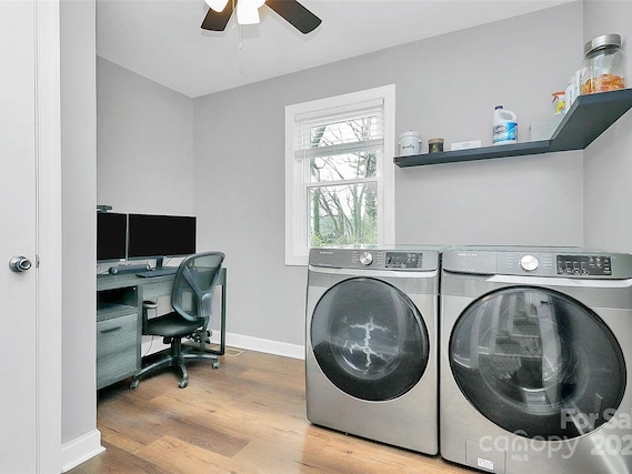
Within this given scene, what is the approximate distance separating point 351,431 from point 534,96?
92.1 inches

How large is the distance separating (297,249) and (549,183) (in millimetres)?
1945

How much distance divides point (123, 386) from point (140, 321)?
0.49 m

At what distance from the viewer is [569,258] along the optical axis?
1.34 metres

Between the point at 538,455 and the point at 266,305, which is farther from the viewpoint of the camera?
the point at 266,305

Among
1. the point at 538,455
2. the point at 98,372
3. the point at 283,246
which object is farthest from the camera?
the point at 283,246

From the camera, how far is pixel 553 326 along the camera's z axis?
4.44 feet

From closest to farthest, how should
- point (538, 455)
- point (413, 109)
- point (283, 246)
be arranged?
1. point (538, 455)
2. point (413, 109)
3. point (283, 246)

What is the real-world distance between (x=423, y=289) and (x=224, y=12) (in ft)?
5.87

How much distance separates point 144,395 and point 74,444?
27.4 inches

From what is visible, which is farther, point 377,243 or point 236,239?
point 236,239

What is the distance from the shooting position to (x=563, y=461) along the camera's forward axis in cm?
133

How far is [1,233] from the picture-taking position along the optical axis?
1.31m

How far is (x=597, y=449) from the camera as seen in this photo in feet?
4.20

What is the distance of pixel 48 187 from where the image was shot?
1.44 metres

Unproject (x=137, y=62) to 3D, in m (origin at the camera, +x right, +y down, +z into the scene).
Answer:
(-1.50, -1.47, 2.82)

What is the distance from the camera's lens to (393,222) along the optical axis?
8.47 feet

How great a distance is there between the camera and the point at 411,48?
2.53m

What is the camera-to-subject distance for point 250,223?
322 centimetres

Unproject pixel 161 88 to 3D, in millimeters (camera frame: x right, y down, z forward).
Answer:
(-1481, -1430, 3216)

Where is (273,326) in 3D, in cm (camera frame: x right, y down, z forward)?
(-39, 83, 309)

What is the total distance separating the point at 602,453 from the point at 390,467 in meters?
0.84
